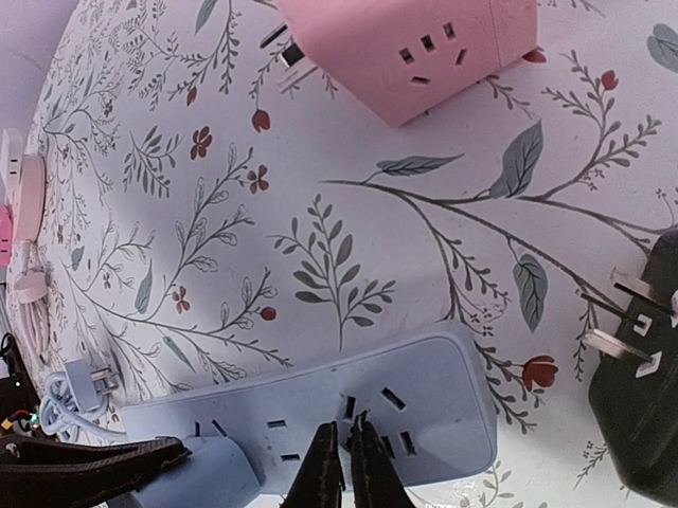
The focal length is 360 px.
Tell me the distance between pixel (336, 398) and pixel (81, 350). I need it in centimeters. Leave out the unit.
25.9

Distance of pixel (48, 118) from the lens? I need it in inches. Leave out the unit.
11.7

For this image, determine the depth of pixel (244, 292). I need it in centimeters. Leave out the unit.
15.1

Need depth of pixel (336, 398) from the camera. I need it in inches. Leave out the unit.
3.8

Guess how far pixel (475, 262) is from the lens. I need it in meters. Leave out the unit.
0.108

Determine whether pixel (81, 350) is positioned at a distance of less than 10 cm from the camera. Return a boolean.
false

